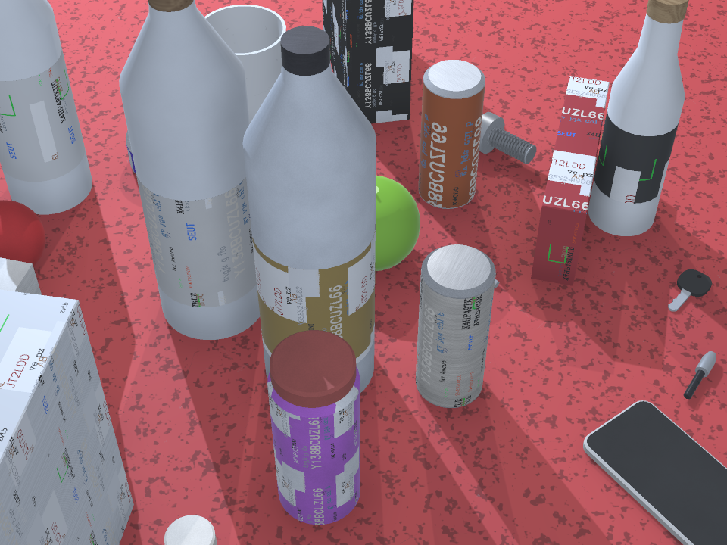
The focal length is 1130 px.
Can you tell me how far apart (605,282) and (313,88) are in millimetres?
388

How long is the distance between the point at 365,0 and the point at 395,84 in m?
0.102

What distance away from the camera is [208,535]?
71.8 centimetres

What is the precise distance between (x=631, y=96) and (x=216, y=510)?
463 millimetres

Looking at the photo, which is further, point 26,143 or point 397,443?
point 26,143

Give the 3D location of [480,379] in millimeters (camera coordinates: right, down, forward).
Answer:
(90, 83, 868)

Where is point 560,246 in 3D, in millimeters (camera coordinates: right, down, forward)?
(164, -22, 941)

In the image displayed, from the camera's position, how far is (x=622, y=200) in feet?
3.228

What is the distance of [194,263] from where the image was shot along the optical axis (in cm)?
86.3

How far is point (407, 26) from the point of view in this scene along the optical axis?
105.0cm

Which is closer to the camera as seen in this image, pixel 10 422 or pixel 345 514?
pixel 10 422

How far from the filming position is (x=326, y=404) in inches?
27.80

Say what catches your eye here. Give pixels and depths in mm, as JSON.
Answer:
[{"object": "plug", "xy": [700, 372], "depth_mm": 893}, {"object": "jar", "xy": [316, 425], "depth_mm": 716}]

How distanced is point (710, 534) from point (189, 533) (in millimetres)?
363

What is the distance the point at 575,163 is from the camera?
37.45 inches

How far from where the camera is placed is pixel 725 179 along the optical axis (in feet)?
3.498

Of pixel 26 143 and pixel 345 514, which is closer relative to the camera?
pixel 345 514

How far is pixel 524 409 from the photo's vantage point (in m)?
0.878
